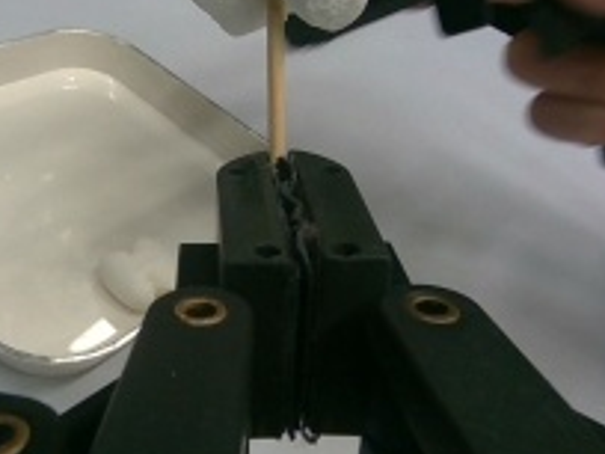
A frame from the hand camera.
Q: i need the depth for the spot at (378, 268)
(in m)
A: about 0.079 metres
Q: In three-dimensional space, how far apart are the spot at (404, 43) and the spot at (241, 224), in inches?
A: about 15.9 inches
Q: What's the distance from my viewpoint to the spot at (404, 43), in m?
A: about 0.460 metres
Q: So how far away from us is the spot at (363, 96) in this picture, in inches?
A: about 15.0 inches
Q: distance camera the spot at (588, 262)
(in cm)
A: about 33.4 centimetres
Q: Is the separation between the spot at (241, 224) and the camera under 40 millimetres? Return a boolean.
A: false
